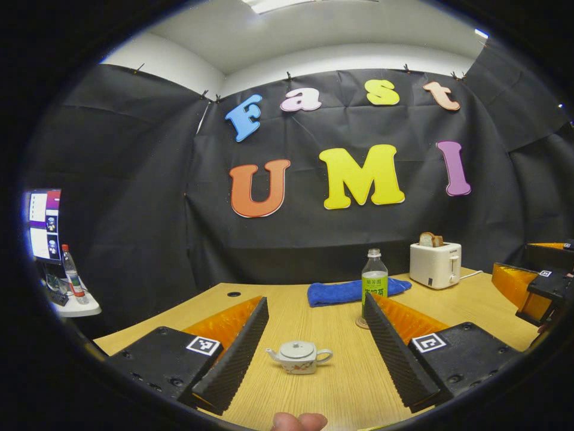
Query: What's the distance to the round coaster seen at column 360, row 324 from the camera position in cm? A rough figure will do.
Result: 36
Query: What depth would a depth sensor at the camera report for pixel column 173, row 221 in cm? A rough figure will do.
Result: 85
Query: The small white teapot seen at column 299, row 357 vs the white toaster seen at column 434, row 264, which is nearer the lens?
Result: small white teapot
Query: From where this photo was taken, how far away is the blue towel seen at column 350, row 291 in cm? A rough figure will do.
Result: 54
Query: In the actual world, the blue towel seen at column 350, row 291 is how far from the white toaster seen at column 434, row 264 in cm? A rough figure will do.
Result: 29
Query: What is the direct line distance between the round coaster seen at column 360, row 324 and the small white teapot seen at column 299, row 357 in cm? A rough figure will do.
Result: 23
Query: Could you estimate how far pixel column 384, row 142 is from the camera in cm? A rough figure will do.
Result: 71
